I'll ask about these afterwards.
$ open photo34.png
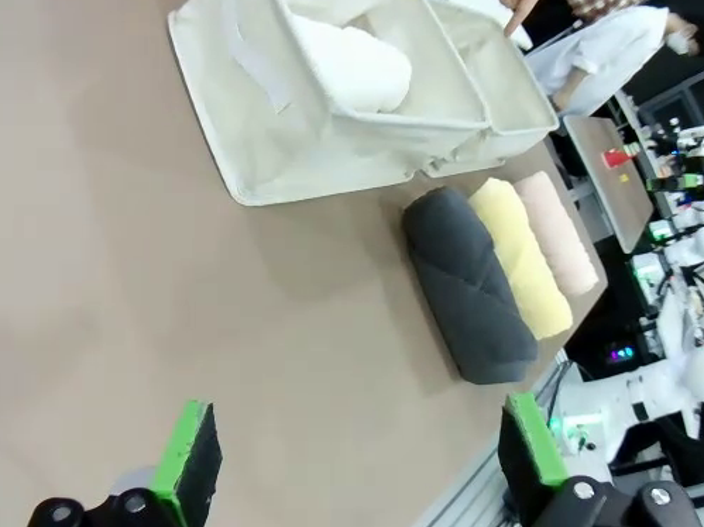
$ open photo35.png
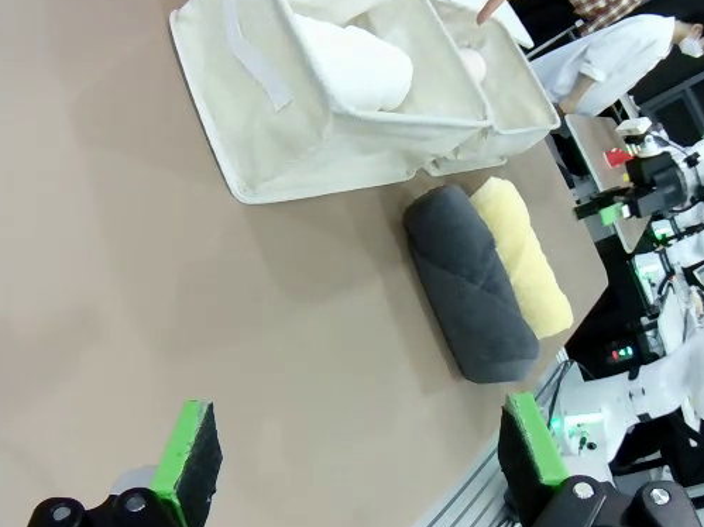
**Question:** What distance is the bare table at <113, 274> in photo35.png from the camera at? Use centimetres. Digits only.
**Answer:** 32.7

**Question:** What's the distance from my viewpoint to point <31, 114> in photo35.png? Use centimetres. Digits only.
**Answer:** 31.5

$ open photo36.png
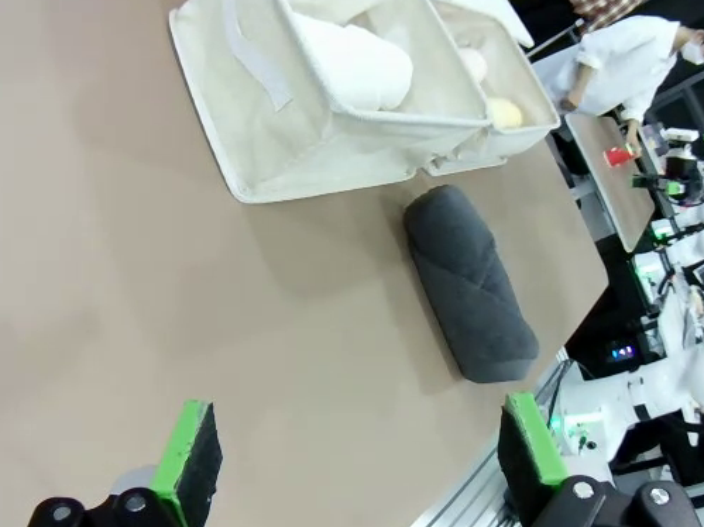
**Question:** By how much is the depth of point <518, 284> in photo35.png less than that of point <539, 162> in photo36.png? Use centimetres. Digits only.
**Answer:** 37.3

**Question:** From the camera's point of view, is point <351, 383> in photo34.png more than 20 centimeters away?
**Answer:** yes

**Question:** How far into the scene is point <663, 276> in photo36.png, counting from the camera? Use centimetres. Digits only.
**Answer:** 182.9

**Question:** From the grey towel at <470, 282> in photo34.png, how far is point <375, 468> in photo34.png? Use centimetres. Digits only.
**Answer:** 21.2

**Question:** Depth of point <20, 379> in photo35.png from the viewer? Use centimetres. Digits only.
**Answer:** 25.7

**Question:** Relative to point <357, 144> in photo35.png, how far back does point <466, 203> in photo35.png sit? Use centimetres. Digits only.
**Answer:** 12.1

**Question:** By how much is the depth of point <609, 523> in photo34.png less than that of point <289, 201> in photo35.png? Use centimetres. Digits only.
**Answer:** 38.6

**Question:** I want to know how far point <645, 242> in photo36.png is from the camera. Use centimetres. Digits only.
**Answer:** 209.0

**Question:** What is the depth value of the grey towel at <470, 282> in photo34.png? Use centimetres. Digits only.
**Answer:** 51.8

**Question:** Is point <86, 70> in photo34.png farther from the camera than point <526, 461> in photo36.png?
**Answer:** yes

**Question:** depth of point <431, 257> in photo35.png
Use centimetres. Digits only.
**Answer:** 53.5

